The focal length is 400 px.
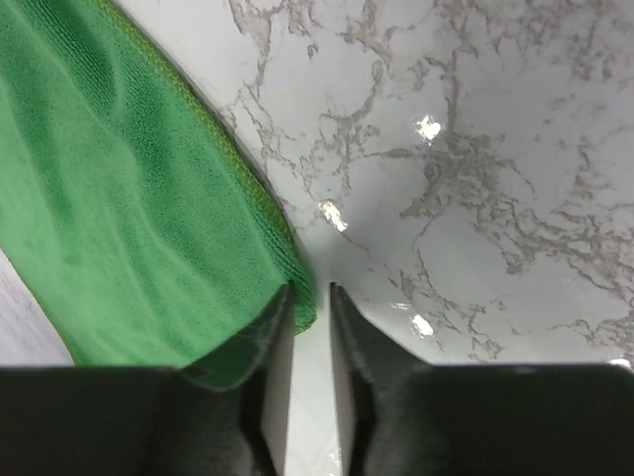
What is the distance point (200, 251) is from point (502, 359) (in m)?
0.13

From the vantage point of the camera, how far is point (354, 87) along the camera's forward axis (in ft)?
0.37

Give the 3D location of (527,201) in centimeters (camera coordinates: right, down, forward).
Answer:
(5.4, -0.9, 10.3)

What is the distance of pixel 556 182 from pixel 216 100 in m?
0.11

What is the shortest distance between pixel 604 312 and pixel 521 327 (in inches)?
0.87

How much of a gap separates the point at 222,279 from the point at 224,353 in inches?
4.09

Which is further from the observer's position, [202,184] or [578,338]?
[202,184]

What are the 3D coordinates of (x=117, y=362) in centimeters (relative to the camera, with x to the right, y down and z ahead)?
(-15.4, 9.6, 30.6)

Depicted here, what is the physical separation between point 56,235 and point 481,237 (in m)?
0.26

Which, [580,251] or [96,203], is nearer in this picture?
[580,251]

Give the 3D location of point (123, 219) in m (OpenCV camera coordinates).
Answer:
(-0.100, -0.010, 0.204)

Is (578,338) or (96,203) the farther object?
(96,203)

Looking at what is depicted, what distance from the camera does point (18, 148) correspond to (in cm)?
23.4

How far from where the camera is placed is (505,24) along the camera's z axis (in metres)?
0.09

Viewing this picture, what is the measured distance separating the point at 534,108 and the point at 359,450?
0.273 ft

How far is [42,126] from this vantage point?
202 millimetres

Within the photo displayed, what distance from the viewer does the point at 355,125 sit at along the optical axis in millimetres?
118

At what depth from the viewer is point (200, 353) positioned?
23.1 cm

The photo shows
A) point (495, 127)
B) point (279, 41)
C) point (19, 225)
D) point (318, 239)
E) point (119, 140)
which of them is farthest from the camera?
point (19, 225)

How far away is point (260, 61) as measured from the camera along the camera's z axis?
0.12 m

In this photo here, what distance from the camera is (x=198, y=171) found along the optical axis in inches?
6.24

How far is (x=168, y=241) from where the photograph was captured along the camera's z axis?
187 mm

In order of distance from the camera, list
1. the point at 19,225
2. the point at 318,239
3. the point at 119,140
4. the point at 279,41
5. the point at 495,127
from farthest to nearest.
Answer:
the point at 19,225, the point at 119,140, the point at 318,239, the point at 279,41, the point at 495,127
